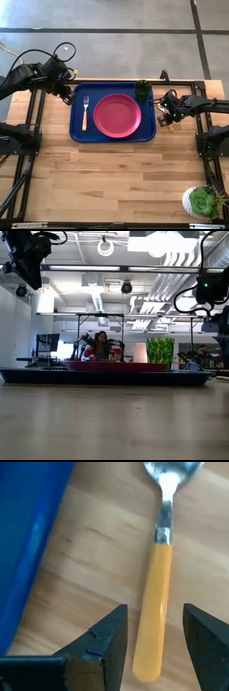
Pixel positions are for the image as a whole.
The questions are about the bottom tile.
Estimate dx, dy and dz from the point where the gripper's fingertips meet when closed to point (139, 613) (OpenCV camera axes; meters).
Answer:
(-0.005, 0.007, 0.036)

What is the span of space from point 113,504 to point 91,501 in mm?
14

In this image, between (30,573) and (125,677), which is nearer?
(30,573)

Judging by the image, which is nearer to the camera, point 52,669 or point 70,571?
point 52,669

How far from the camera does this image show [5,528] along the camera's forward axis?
0.146 metres

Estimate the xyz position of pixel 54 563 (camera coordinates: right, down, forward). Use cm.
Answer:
(-4.1, -0.9, 14.8)

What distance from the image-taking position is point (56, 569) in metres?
0.148

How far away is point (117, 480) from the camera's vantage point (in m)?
0.134

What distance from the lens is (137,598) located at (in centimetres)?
14.2

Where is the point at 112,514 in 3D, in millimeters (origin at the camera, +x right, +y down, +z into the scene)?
(-1, -41, 137)

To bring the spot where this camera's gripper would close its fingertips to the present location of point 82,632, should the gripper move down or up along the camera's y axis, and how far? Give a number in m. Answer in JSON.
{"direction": "down", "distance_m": 0.021}

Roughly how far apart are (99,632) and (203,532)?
0.098 metres

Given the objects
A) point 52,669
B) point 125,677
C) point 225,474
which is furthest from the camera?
point 125,677

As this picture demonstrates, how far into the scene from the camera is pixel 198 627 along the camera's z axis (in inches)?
3.20

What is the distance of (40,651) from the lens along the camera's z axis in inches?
6.22

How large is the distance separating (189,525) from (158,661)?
0.309ft

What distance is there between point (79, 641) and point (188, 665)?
0.109 meters

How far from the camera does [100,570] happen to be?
144 mm

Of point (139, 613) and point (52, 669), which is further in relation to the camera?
point (139, 613)

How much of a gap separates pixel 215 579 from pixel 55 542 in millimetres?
112

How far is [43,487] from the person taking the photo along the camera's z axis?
0.135 meters

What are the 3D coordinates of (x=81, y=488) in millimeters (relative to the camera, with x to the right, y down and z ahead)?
(-21, -57, 138)

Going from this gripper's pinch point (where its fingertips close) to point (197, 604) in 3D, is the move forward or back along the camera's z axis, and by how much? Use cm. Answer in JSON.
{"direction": "forward", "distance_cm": 2.9}

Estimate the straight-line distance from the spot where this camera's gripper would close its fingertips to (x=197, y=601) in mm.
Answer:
45

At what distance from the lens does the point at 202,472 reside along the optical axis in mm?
125

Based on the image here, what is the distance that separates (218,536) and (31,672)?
0.131 metres

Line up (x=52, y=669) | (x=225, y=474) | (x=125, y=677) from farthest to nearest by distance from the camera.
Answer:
1. (x=125, y=677)
2. (x=225, y=474)
3. (x=52, y=669)
